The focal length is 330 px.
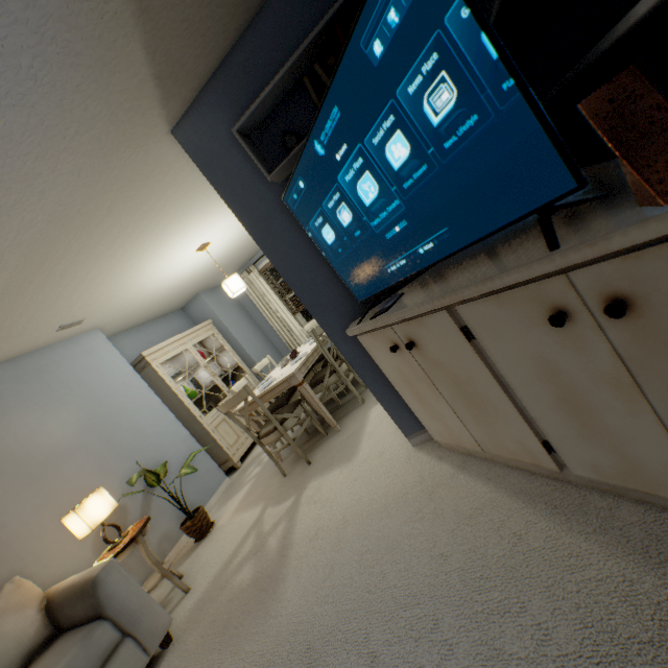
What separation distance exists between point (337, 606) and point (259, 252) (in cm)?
552

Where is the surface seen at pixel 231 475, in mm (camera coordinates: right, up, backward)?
(-1400, -1925, -4547)

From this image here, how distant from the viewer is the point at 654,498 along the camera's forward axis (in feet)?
3.51

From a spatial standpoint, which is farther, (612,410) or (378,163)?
(378,163)

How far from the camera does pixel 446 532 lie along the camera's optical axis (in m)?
1.52

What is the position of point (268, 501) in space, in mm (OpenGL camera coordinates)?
(-595, -1529, -3049)

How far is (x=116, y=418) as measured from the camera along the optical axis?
3.62m

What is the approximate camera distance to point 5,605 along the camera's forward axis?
2.10 m

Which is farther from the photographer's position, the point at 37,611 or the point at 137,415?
the point at 137,415

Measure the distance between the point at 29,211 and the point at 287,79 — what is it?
1.54 meters

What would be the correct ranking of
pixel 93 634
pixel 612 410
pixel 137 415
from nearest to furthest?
pixel 612 410, pixel 93 634, pixel 137 415

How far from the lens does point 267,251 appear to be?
208cm

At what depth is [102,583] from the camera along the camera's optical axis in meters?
2.03

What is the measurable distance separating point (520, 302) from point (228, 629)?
2341 millimetres

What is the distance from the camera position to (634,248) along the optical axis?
27.2 inches

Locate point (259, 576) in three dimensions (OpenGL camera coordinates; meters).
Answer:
(-0.48, -1.57, -2.16)

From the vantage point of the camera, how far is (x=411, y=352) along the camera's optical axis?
1586mm

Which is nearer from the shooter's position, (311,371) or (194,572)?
(194,572)

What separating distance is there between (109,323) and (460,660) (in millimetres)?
4554

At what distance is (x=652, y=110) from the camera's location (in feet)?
1.88

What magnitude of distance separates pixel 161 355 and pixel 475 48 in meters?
4.68

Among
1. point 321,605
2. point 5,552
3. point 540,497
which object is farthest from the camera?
point 5,552

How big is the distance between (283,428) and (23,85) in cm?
269
